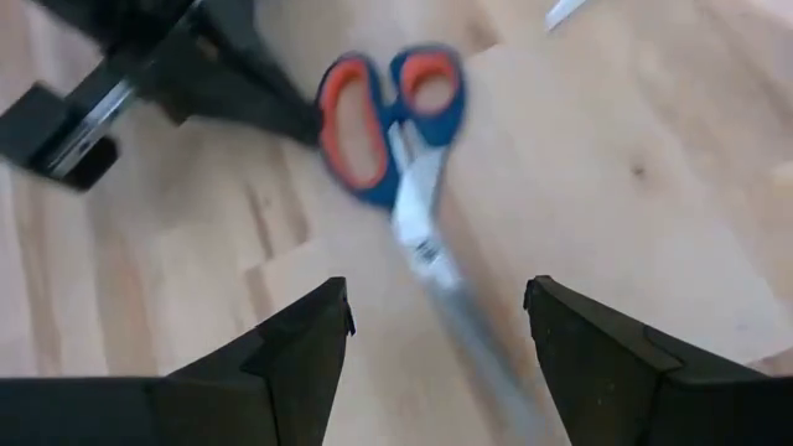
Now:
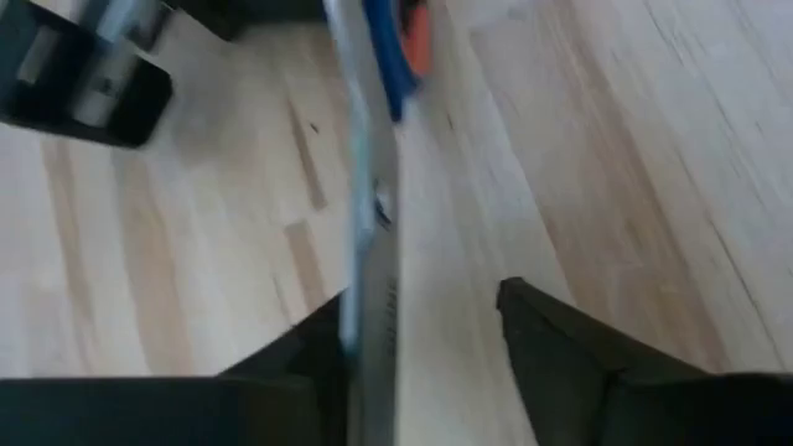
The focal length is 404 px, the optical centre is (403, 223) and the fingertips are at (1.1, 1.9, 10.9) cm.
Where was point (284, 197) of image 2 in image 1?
[241, 248]
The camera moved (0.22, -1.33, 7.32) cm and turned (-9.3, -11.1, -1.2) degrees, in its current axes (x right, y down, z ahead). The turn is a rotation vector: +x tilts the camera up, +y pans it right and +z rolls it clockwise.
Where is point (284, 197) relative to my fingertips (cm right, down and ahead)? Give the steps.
In image 1: (241, 248)
Lens distortion: small
With the camera's turn undone = (241, 248) rotated by (9.3, 11.1, 1.2) degrees = (326, 180)
Parallax in x = 326 − 284 = 42 px
Pixels from centre = 326 − 403 = -77 px
Depth = (focal length × move right − pixels from centre × move ahead) ÷ parallax = (404 × 0.22 − (-77) × 7.32) ÷ 42 = (88.88 − (-563.64)) ÷ 42 = 652.52 ÷ 42 = 15.5 cm
Right of the camera = (x − centre x) × depth ÷ focal length = (284 − 403) × 15.5 ÷ 404 = -4.6 cm
Down from the camera = (y − centre y) × depth ÷ focal length = (197 − 223) × 15.5 ÷ 404 = -1.0 cm
From the fingertips = (right, down, depth) − fingertips = (-4.6, -1.0, 15.5) − (1.1, 1.9, 10.9) = (-5.7, -2.9, 4.6) cm
Would closing now pinch that exact spot? no
